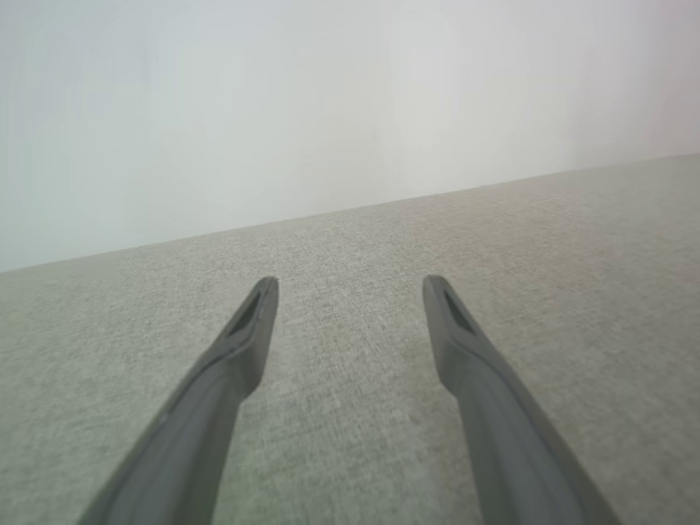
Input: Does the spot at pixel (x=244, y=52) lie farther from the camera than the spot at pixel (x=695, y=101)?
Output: no
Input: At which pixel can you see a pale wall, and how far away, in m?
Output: (x=243, y=109), 0.398 metres
